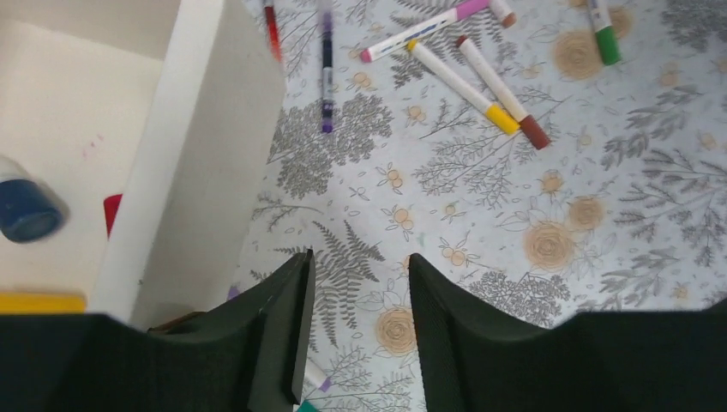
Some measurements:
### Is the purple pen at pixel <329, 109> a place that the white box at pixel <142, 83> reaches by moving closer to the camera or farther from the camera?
Farther.

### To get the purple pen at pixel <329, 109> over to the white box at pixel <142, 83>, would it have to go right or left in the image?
Left.

